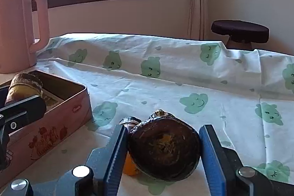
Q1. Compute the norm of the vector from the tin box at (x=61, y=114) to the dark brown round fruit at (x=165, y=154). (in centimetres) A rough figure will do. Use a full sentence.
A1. Going straight from the tin box at (x=61, y=114) to the dark brown round fruit at (x=165, y=154) covers 19 cm.

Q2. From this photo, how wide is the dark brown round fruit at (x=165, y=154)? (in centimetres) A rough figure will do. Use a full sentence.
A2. The real-world width of the dark brown round fruit at (x=165, y=154) is close to 4 cm.

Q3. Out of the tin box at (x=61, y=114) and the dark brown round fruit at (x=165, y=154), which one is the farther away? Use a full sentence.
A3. Of the tin box at (x=61, y=114) and the dark brown round fruit at (x=165, y=154), the one farther from the camera is the tin box.

